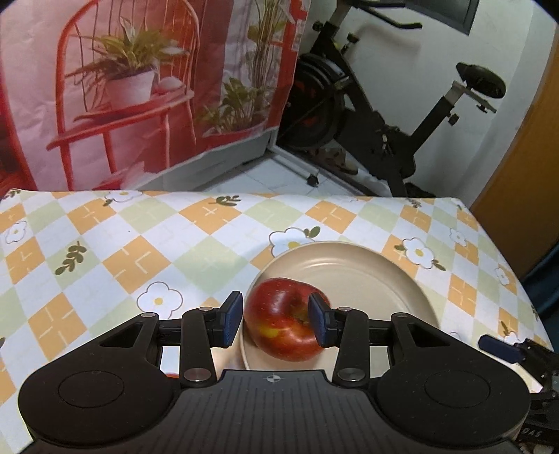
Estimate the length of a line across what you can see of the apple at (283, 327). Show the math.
Physical size: about 5.5 cm
Edges: (278, 358), (291, 279)
Apparent size = sqrt((291 - 278)^2 + (358 - 279)^2) = 80 px
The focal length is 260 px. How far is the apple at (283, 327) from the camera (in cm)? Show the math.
Distance = focal length * physical size / apparent size = 260 * 5.5 / 80 = 17.9 cm
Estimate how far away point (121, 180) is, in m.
0.666
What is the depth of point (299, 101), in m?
1.107
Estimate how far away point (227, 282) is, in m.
0.248
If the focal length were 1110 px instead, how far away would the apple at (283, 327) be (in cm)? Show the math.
Distance = focal length * physical size / apparent size = 1110 * 5.5 / 80 = 76.3 cm
